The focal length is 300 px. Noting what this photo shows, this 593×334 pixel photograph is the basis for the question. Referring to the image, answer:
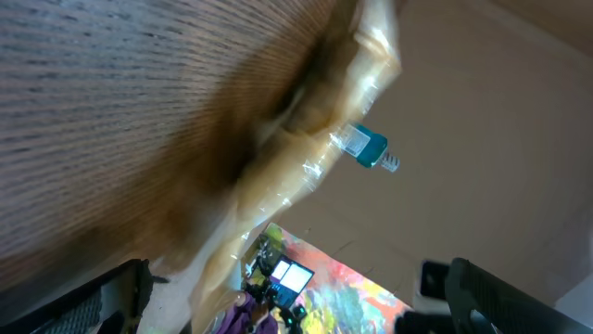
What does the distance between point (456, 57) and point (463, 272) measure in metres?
0.761

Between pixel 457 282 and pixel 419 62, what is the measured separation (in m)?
0.745

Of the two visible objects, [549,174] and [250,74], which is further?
[549,174]

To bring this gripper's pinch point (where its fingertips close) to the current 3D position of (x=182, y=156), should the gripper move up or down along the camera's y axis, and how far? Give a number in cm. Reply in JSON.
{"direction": "up", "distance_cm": 3.7}

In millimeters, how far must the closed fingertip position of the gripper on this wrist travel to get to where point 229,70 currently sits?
68

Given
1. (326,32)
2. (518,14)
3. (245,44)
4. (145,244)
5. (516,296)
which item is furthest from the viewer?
(518,14)

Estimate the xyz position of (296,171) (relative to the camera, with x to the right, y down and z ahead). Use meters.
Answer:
(0.000, 0.002, 0.153)

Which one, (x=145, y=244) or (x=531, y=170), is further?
(x=531, y=170)

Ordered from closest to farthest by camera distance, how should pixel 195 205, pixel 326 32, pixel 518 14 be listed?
pixel 195 205 < pixel 326 32 < pixel 518 14

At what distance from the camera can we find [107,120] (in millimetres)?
61

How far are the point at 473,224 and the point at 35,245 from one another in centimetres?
90.8

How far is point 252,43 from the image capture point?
0.330 ft

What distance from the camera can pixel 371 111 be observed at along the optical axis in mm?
784

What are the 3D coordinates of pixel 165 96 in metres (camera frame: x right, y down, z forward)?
(-0.032, -0.018, 0.074)

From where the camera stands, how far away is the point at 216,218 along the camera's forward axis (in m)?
0.208

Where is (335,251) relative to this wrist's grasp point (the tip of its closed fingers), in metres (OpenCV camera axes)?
(0.118, 0.220, 0.809)

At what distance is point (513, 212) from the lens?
2.495 ft

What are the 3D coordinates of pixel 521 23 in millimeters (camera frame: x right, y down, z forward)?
(497, -318, 659)

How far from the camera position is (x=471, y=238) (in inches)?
31.59

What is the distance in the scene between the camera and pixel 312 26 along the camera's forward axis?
15.2 centimetres

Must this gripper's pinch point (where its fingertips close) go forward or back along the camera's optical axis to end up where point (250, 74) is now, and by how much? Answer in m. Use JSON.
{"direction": "forward", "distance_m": 0.020}

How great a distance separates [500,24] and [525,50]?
8.1 centimetres

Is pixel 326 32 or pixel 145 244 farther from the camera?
pixel 326 32

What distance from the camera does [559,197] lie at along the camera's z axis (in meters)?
0.727

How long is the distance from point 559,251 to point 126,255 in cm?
99.6

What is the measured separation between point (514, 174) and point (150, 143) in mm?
877

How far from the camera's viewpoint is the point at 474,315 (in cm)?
8.1
